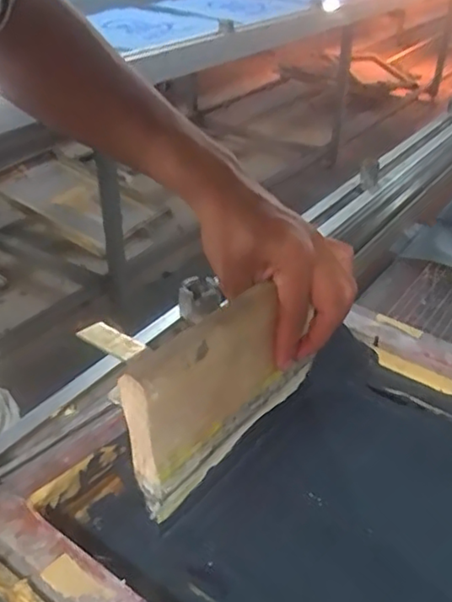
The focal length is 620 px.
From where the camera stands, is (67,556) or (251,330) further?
(251,330)

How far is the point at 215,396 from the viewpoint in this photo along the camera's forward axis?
385 millimetres

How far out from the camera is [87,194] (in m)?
2.544

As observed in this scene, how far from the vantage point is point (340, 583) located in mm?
367

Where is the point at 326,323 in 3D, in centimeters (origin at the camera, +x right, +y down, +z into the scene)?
(7.3, 1.7, 44.7)

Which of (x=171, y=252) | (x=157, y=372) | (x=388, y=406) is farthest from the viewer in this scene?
(x=171, y=252)

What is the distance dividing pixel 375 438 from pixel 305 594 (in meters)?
0.161

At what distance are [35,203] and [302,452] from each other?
7.133 feet

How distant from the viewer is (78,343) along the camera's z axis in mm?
1949

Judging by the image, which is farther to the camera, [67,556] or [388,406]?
[388,406]

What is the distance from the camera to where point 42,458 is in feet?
1.332

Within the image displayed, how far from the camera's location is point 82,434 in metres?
0.433

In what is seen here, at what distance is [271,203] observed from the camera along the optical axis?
1.430ft

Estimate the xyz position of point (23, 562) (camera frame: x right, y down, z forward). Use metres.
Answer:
(-0.112, 0.145, 0.342)

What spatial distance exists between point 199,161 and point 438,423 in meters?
0.282

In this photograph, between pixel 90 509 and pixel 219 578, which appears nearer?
pixel 219 578

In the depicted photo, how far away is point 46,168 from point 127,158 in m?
2.363

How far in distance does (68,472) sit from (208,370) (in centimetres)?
11.6

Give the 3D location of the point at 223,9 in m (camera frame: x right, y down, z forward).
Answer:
(-0.003, -0.972, 2.145)

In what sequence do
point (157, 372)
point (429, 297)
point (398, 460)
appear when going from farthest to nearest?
point (429, 297)
point (398, 460)
point (157, 372)

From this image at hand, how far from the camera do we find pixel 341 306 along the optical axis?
0.449 meters

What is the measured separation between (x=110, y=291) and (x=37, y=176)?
0.866m

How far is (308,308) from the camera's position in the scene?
0.438 metres
